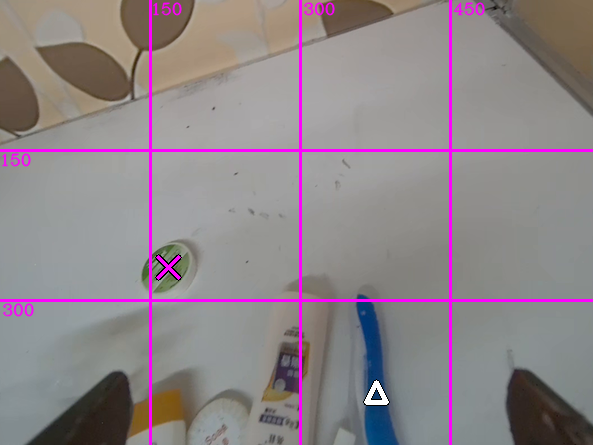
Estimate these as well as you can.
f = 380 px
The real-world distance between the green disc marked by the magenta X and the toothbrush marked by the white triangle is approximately 20 cm.
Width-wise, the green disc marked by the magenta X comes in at 5 cm.
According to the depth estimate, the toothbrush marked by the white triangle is 25 cm from the camera.
